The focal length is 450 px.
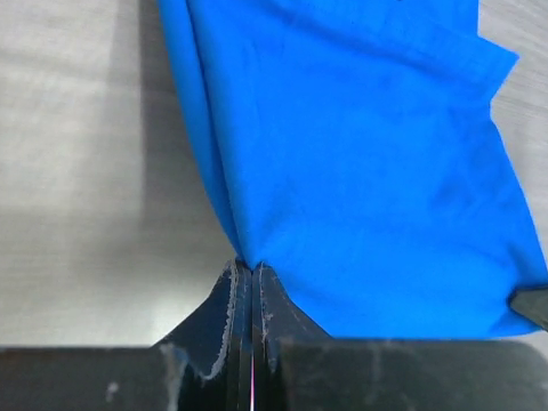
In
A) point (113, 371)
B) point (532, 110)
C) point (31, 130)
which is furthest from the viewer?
point (532, 110)

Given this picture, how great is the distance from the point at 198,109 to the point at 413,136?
0.15 m

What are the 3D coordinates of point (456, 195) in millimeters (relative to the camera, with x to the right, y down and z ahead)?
(119, -6, 296)

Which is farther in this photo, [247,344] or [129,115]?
[129,115]

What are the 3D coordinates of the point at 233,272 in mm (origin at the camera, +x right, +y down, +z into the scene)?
(-12, 19, 127)

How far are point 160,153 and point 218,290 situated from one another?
11.7 cm

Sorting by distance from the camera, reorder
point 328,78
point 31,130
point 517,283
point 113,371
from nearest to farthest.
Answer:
point 113,371, point 31,130, point 328,78, point 517,283

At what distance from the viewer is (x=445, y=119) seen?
30.5 cm

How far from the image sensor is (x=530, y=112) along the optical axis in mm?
392

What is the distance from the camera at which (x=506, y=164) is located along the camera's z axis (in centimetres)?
32.0

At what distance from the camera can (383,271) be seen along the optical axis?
0.24 m

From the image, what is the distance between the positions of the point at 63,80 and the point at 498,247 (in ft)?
0.86

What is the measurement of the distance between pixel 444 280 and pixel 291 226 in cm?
10.7

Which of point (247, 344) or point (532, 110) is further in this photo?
point (532, 110)

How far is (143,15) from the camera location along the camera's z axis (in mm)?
206

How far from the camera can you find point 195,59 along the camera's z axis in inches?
7.83

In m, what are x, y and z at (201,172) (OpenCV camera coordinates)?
(-0.031, -0.014, 0.191)

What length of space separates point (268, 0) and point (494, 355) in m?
0.23

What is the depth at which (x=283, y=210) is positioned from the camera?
21.5 centimetres

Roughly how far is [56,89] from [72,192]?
44mm

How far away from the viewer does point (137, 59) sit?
20.5cm

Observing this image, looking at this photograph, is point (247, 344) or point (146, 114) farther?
point (146, 114)

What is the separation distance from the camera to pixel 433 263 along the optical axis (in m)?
0.26
